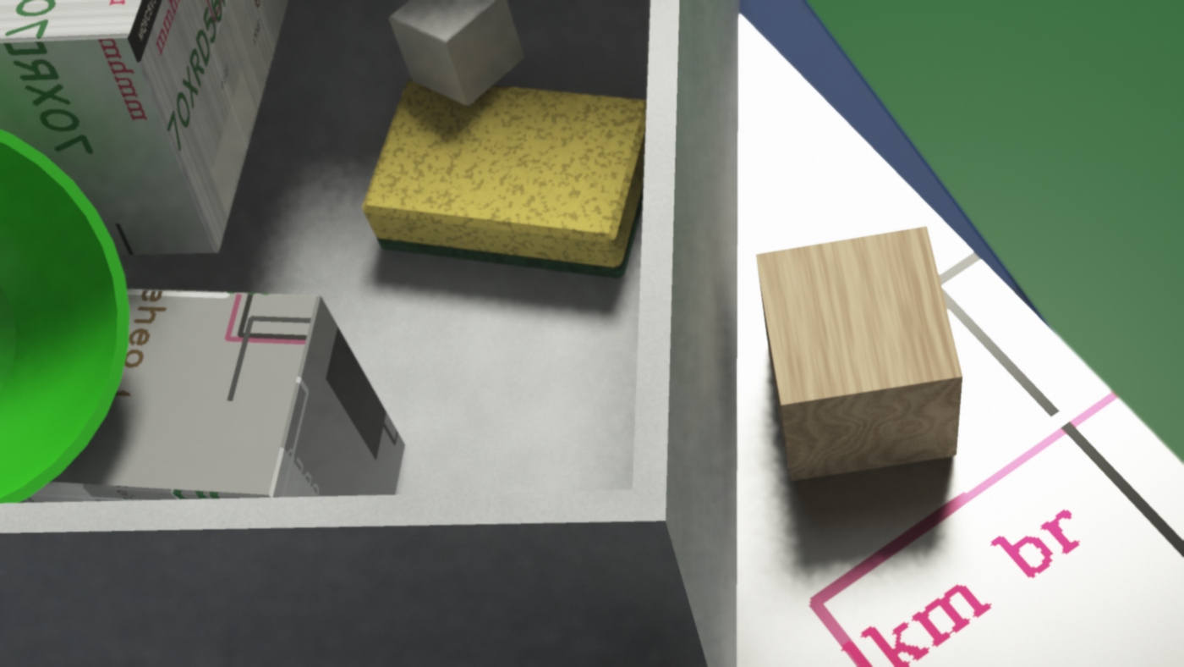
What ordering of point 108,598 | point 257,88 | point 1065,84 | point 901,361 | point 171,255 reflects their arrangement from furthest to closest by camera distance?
point 1065,84, point 171,255, point 257,88, point 901,361, point 108,598

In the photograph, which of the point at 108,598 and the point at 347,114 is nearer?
the point at 108,598

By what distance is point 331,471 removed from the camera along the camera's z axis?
0.461 m

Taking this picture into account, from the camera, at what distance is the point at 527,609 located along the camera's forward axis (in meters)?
0.364

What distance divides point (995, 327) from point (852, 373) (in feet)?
0.256

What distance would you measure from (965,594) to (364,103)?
271 millimetres

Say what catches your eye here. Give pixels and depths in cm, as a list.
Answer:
- block (457, 45): 53.6 cm
- cube (861, 353): 46.5 cm

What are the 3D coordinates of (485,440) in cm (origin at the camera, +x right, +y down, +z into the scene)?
(-3.3, 3.3, 52.3)

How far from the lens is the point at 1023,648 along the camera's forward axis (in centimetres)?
46.8

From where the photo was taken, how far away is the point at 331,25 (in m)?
0.618

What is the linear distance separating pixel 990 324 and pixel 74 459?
0.273 meters

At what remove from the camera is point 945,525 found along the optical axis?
489mm

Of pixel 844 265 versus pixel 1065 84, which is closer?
pixel 844 265

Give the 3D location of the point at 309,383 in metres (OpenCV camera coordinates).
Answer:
(-0.074, 0.013, 0.442)

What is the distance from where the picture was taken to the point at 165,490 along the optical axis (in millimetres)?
425

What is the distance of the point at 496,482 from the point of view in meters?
0.515

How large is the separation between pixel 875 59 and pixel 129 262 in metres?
1.157

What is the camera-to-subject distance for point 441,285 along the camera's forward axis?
1.818 feet
